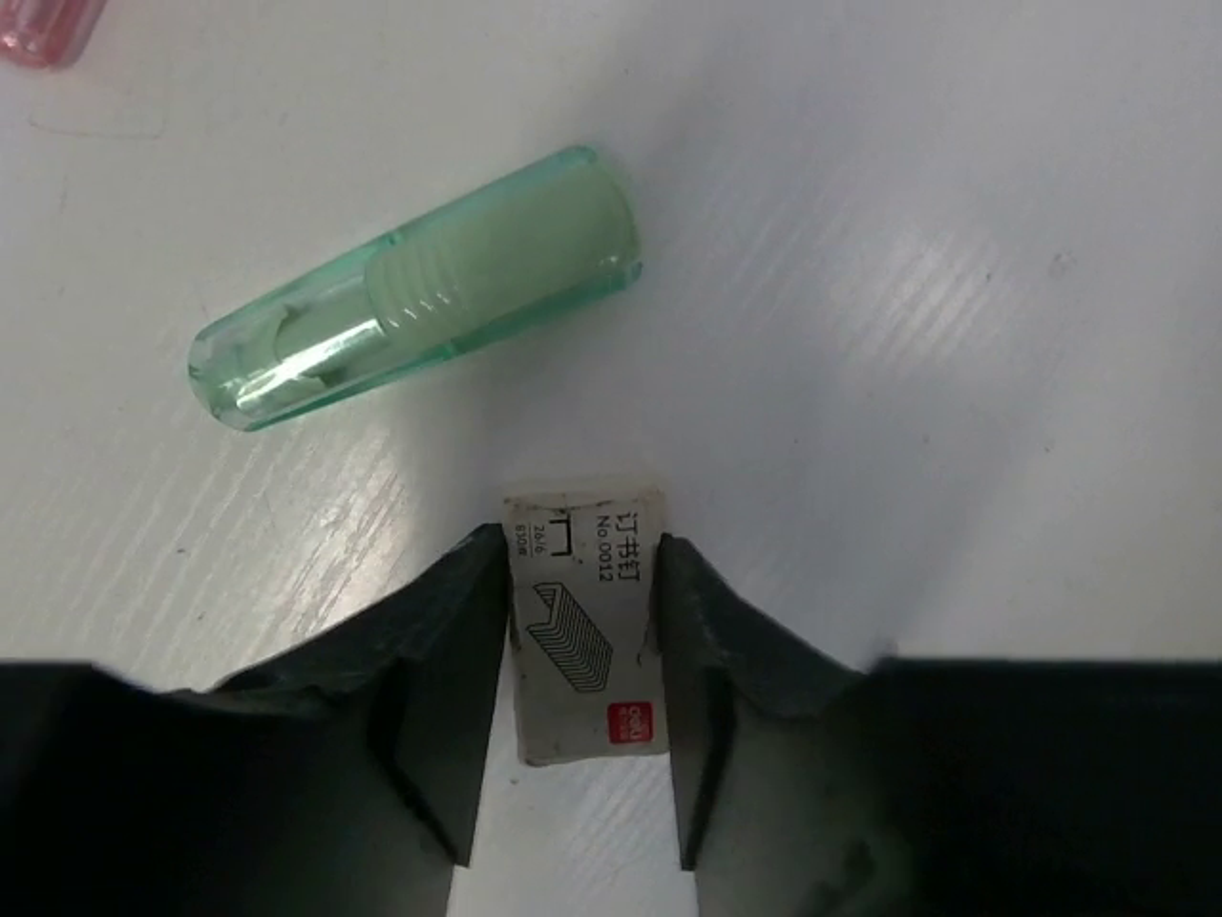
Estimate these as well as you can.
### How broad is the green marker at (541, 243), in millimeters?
24 mm.

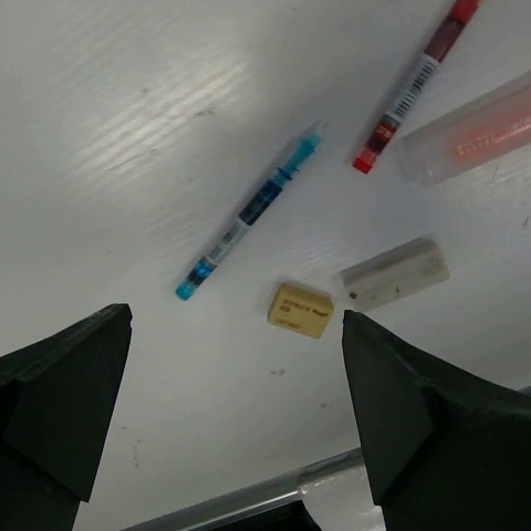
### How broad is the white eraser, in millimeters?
26 mm.

